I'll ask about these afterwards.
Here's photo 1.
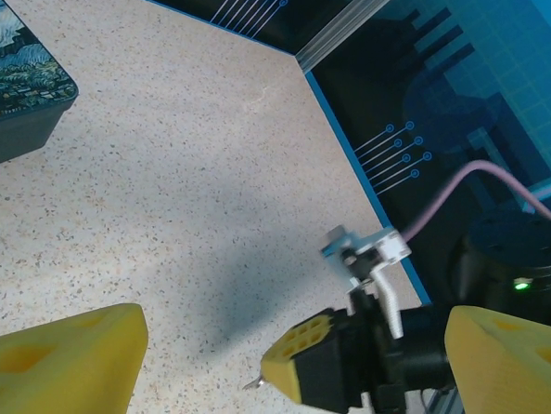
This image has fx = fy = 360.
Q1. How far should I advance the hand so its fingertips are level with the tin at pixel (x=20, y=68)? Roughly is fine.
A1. 19 cm more.

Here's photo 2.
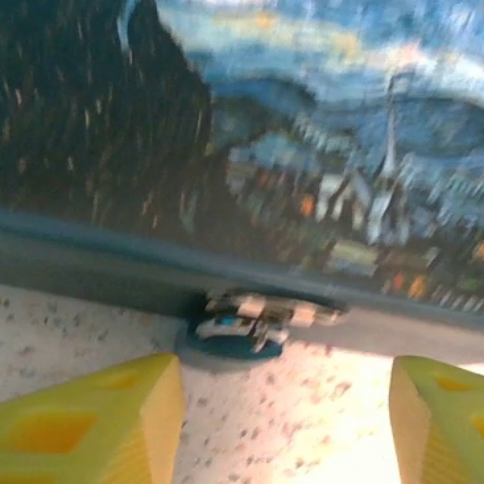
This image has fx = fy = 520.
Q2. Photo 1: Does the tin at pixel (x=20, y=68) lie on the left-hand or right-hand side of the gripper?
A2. That's left.

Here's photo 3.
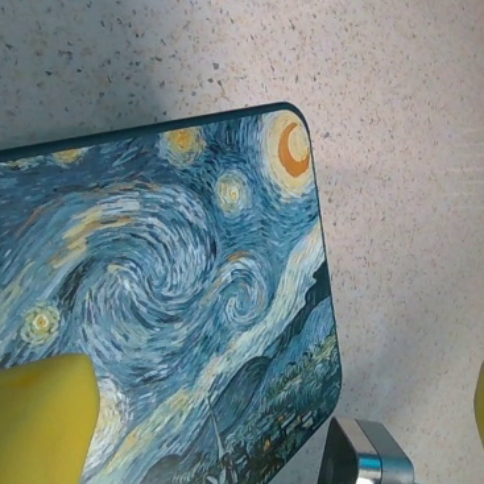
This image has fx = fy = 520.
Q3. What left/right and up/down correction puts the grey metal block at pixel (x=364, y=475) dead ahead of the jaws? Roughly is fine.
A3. Move 3 cm right and 10 cm down to align with the grey metal block at pixel (x=364, y=475).

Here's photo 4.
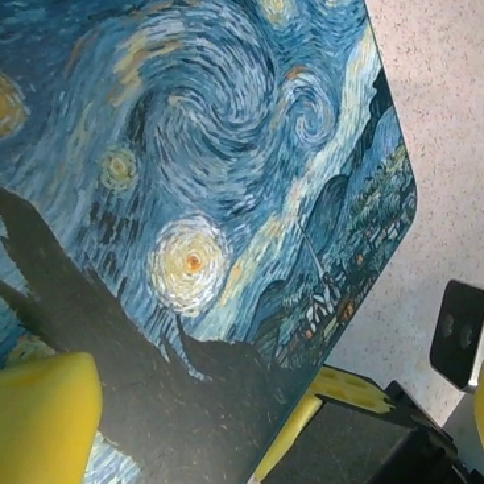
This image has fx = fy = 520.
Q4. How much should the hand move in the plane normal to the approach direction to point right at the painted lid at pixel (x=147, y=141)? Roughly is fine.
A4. Slide 3 cm left and 3 cm up.

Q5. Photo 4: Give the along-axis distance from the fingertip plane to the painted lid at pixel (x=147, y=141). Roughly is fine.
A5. Looks like 3 cm.

